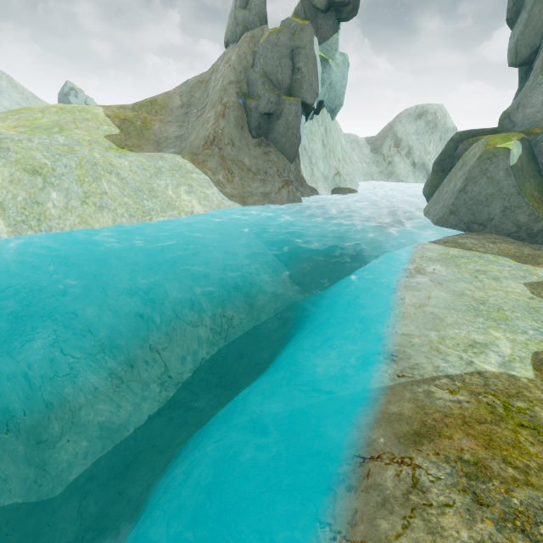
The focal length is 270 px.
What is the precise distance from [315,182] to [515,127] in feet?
51.6

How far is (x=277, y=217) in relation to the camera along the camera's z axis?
22453 mm

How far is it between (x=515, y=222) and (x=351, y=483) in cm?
1845

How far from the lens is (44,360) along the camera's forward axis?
31.4 ft

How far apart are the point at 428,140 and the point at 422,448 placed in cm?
5860

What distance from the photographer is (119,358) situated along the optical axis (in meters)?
11.5

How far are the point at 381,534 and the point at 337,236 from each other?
24184mm

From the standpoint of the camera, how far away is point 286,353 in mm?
9117

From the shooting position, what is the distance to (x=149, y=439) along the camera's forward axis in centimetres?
1039

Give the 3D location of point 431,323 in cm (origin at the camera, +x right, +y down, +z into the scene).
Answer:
(438, 143, 744)

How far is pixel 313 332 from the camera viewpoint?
364 inches

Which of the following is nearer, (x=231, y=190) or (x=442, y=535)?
(x=442, y=535)

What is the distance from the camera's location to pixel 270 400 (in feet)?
21.9

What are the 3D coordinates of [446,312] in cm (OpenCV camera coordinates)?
(511, 120, 793)

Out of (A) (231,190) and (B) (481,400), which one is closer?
(B) (481,400)

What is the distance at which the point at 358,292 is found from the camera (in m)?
10.6

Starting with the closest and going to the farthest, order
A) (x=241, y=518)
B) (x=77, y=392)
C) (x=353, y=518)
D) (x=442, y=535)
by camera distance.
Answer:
(x=442, y=535), (x=353, y=518), (x=241, y=518), (x=77, y=392)

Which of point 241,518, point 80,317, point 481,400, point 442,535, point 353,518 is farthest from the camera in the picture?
point 80,317

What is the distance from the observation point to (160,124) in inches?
1082

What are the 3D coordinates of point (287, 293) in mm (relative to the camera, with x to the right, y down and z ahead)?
(1064, 1467, 18406)

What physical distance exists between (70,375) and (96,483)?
3.73 meters

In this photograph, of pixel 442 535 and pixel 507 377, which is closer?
pixel 442 535

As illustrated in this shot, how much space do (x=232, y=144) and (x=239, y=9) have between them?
15087 mm
